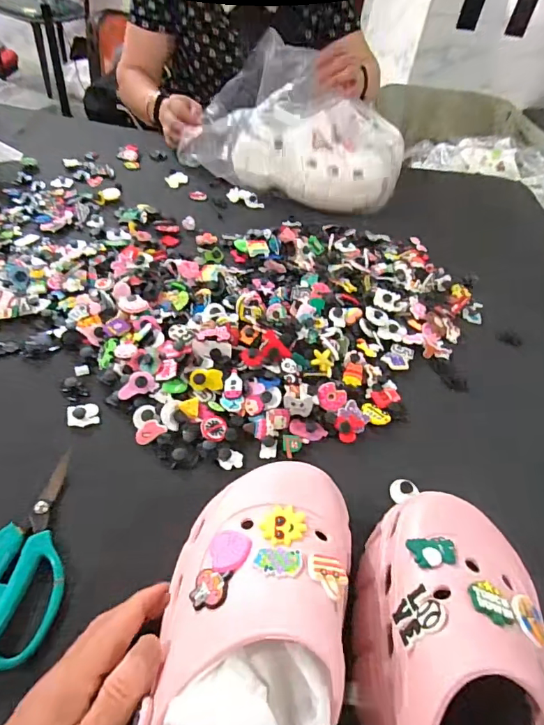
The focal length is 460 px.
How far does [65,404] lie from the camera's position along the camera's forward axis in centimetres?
42.3

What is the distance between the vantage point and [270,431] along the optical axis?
424 millimetres

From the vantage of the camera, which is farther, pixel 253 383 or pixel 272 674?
pixel 253 383

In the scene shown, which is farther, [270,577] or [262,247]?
[262,247]

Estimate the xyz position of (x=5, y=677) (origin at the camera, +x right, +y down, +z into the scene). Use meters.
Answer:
(-0.167, 0.198, 0.285)

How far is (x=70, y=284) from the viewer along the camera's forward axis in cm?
52.2

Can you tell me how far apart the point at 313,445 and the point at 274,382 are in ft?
0.238

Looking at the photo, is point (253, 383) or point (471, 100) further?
point (471, 100)

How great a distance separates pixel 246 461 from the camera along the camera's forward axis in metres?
0.405

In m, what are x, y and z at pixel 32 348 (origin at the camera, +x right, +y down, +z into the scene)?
(-0.244, -0.015, 0.463)

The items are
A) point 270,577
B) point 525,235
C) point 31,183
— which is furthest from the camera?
point 525,235

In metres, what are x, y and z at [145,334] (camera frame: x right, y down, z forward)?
(-0.132, -0.030, 0.476)

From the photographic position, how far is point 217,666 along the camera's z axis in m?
0.220

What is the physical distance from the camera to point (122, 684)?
225mm

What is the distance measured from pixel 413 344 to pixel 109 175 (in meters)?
0.553

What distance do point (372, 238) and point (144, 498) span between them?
0.496 meters

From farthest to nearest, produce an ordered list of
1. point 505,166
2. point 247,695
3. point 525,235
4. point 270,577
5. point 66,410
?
1. point 505,166
2. point 525,235
3. point 66,410
4. point 270,577
5. point 247,695

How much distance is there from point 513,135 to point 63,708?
1.644m

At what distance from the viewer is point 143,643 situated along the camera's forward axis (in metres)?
0.235

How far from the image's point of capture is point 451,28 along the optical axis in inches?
89.02

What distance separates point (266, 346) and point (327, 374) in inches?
2.75

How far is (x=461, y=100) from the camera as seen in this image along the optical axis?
4.383 feet

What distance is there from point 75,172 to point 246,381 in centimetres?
51.2
